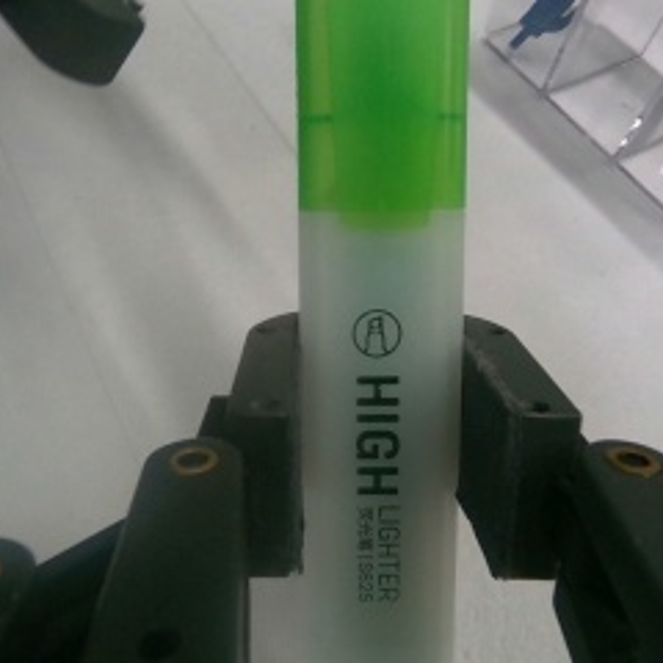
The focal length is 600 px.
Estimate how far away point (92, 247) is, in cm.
19.4
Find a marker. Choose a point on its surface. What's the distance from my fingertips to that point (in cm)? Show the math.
Where the fingertips would meet: at (369, 365), depth ≈ 11.2 cm
Marker: at (382, 48), depth ≈ 7.4 cm
Forward = object depth - fingertip depth = 7.4 - 11.2 = -3.8 cm
Right of the fingertips ≈ -0.1 cm
Down from the fingertips ≈ -4.1 cm
Distance = sqrt(forward^2 + right^2 + down^2) = sqrt((-3.8)^2 + (-0.1)^2 + (-4.1)^2) = 5.6 cm
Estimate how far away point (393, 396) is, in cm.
7.8
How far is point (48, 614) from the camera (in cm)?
6.0
